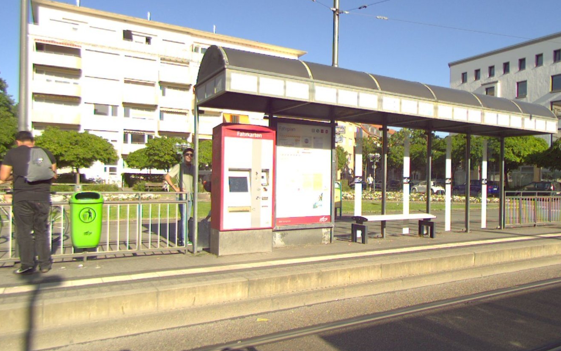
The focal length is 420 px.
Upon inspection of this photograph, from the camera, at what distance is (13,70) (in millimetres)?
5726

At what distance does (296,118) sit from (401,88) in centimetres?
185

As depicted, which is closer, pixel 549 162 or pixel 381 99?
pixel 381 99

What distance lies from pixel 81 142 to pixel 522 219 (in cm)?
2893

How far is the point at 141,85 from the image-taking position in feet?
161

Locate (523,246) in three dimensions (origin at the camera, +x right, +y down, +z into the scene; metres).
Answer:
(4.43, 1.25, 7.37)

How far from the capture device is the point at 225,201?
6.27 meters

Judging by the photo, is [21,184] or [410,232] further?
[410,232]

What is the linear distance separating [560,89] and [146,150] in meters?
45.0

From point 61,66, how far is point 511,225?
46272 millimetres

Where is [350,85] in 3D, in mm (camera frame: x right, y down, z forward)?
(1074, -1332, 6353)

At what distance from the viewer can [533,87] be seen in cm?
4868

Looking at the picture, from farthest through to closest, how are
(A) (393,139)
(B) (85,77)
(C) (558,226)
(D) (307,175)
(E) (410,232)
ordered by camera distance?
1. (A) (393,139)
2. (B) (85,77)
3. (C) (558,226)
4. (E) (410,232)
5. (D) (307,175)

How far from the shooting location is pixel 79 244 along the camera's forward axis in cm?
567

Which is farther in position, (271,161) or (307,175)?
(307,175)

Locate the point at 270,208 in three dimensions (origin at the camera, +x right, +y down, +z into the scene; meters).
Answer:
(-0.15, 0.51, 6.72)

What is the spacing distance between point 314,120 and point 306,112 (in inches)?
8.3

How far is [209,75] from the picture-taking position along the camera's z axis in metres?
5.86

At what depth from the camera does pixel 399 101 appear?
22.5ft

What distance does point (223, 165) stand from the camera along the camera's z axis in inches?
248

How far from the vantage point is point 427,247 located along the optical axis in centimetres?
665

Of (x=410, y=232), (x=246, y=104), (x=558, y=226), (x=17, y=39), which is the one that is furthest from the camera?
(x=558, y=226)

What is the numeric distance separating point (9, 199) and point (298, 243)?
14.1ft
